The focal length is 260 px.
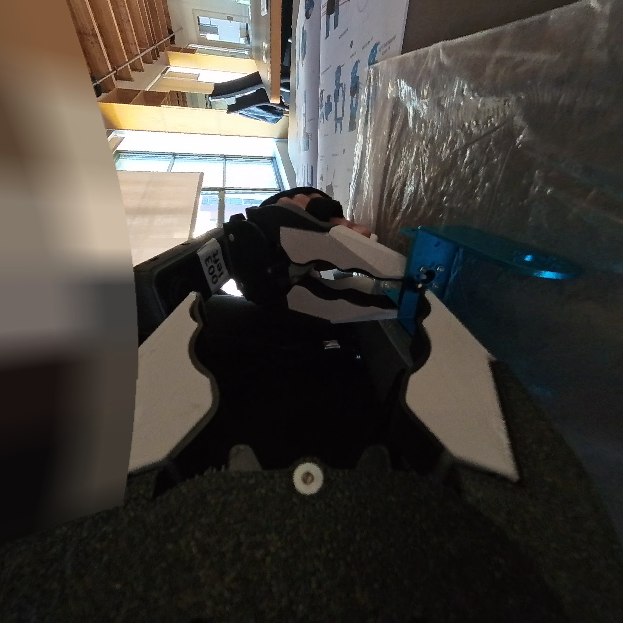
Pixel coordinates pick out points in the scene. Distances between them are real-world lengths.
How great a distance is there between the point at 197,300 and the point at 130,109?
5.123 meters

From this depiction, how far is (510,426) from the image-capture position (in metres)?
0.065

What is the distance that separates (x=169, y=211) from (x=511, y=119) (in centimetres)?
320.4

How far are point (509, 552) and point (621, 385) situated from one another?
0.248 feet

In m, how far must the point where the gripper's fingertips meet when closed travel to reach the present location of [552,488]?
0.122

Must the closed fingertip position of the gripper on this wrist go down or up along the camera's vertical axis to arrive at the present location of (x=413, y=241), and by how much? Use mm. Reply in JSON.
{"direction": "up", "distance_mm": 21}

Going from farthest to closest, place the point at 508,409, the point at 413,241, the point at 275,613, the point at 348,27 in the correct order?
1. the point at 348,27
2. the point at 413,241
3. the point at 508,409
4. the point at 275,613

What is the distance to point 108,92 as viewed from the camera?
13.465ft

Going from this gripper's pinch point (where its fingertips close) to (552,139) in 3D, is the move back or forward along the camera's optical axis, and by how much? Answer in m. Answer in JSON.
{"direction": "back", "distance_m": 0.059}

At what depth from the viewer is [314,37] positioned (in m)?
0.330

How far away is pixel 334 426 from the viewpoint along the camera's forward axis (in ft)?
0.792

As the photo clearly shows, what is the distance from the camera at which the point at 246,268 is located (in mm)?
217

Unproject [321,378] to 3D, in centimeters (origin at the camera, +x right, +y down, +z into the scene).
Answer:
(1.1, 7.0, 27.1)

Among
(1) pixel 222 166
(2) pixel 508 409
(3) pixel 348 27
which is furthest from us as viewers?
(1) pixel 222 166

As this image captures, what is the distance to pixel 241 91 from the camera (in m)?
1.241

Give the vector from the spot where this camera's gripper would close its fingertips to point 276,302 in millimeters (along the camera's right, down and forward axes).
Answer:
(-28, 8, 66)

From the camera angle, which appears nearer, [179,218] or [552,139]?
[552,139]

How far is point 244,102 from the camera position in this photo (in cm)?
232.5

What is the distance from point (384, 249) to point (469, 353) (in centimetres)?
8.7

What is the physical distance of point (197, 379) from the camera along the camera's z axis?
78 mm

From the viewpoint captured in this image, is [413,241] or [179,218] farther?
[179,218]

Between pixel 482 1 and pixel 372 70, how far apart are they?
116mm

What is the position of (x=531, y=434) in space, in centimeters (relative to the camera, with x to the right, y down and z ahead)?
(5.3, 3.0, 6.3)

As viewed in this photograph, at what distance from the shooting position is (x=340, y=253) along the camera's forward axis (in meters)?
0.165

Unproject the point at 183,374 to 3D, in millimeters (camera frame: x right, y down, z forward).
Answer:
(-39, 19, 80)

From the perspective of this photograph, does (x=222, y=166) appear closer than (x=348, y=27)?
No

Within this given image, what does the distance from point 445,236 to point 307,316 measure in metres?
0.116
